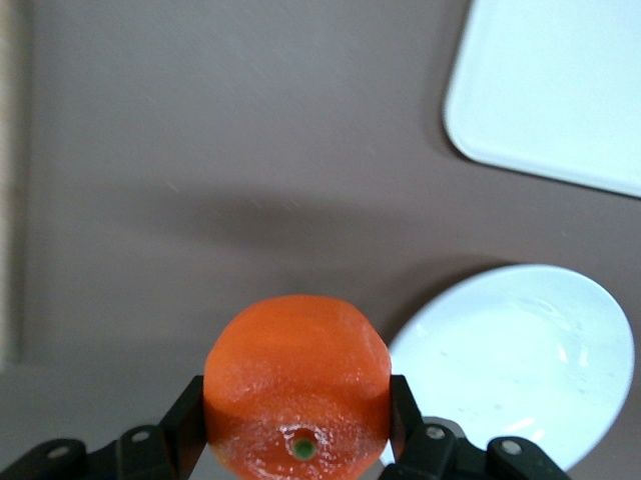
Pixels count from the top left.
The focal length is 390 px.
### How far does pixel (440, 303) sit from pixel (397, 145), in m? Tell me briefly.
My estimate is 0.122 meters.

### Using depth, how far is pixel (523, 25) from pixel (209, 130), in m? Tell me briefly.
roughly 0.220 meters

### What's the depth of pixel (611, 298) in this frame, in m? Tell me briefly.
Roughly 0.309 meters.

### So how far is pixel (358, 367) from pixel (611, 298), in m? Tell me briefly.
It's about 0.278 meters.

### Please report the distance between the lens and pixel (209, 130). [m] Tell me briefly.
I'd say 0.249 meters.

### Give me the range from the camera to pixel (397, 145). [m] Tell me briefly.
0.271 meters.

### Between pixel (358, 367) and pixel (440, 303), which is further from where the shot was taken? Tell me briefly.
I'd go with pixel (440, 303).

